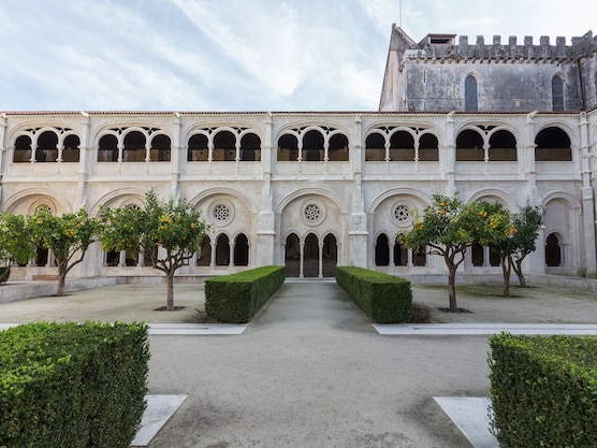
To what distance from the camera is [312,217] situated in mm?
22982

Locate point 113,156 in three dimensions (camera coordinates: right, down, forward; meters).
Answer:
(-14.45, -5.29, 26.30)

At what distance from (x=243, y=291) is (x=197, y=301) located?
488 centimetres

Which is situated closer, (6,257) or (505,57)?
(6,257)

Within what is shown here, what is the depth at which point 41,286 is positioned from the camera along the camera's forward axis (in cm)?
1580

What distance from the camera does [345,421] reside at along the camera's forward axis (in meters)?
4.08

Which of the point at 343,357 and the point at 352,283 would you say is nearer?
the point at 343,357

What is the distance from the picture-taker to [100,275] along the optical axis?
22.7 metres

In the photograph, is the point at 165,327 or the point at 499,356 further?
the point at 165,327

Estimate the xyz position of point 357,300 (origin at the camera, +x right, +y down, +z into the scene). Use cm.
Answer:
(215, 278, 1207)

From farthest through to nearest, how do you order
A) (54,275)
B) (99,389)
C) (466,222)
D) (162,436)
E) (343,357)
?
(54,275) → (466,222) → (343,357) → (162,436) → (99,389)

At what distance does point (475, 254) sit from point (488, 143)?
7697 millimetres

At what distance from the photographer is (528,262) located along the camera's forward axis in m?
21.2

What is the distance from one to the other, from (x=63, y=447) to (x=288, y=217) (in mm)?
20577

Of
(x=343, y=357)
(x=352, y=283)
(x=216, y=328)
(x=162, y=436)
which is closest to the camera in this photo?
(x=162, y=436)

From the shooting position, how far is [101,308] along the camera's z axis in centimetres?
1196

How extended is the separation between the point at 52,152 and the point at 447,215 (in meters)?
28.1

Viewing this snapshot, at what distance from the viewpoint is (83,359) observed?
2.65m

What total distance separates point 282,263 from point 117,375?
19.4m

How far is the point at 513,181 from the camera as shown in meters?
22.0

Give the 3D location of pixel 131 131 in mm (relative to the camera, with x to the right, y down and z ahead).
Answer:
(-12047, -6679, 24289)

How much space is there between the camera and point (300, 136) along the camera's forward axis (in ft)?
75.3

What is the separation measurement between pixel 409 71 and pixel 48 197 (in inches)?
1113
